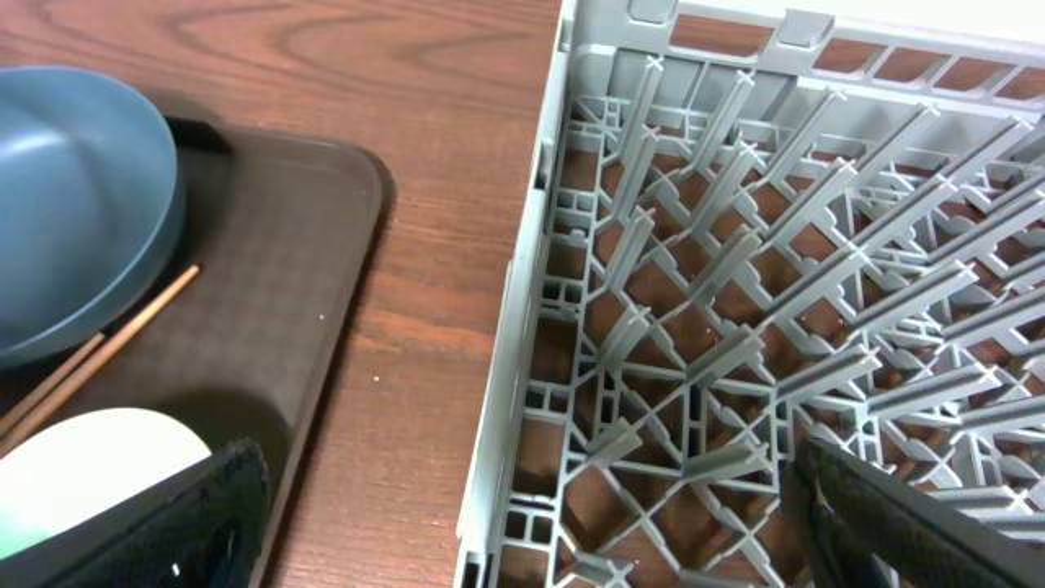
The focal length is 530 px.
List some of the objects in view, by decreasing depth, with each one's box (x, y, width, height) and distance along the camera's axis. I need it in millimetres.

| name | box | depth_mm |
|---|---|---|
| blue bowl | [0, 67, 185, 302] | 352 |
| brown tray | [54, 119, 331, 467] | 351 |
| gray plastic dish rack | [456, 0, 589, 588] | 347 |
| wooden chopstick | [0, 265, 201, 194] | 292 |

